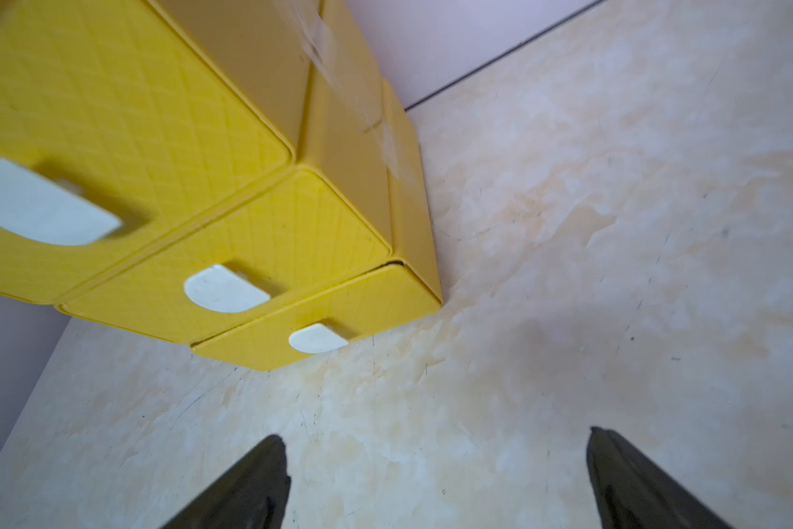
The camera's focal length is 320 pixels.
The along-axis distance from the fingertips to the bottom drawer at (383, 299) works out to thirteen centimetres.
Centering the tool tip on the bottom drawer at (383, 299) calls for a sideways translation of four centimetres to the left.
